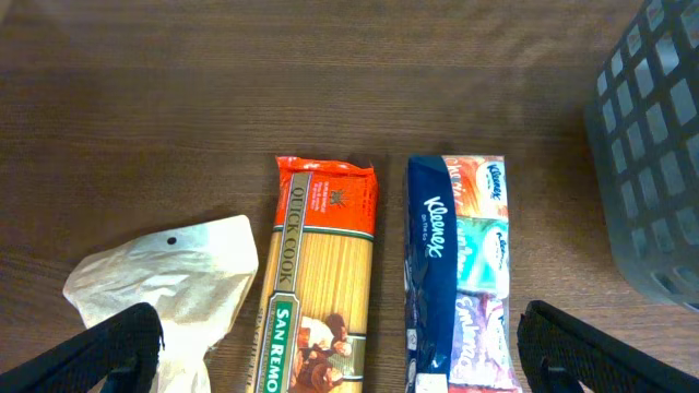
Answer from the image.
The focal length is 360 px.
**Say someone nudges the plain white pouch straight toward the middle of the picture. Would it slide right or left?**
Right.

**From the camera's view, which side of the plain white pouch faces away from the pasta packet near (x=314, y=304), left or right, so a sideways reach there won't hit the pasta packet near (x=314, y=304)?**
Left.

